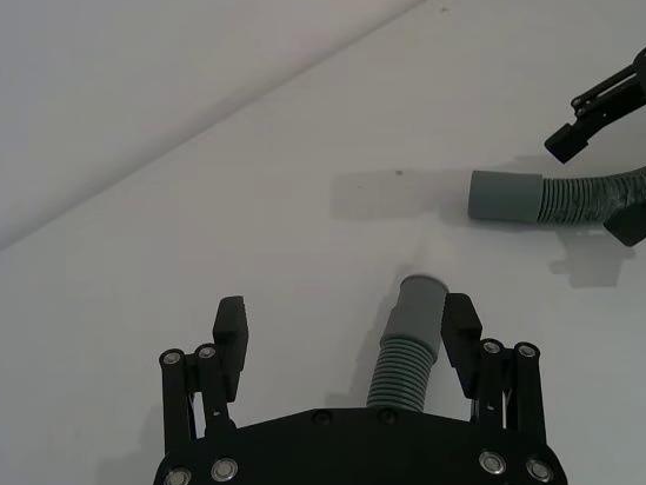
Depth to the point at 194,238, please. Roughly is fine. Spell it out.
Answer: twenty-nine centimetres
How far are the table at 190,208 and the point at 545,54 from each other? Roughly is fine. Spell it out.
Answer: thirty-four centimetres
How long would a straight line from the point at 194,238 to the point at 506,340 be? Roughly is fine. Spell it out.
Answer: nineteen centimetres
How far into the scene is the table at 190,208, counting from the camera? Roughly is fine. Spell it out.
Answer: thirty-one centimetres
Estimate how far from the lens the point at 545,54 is. Roughly is fine. Spell it out.
Answer: forty-one centimetres
How far off is the point at 490,184 from whoever took this picture? Roughly is fine. Spell it out.
Answer: twenty-six centimetres
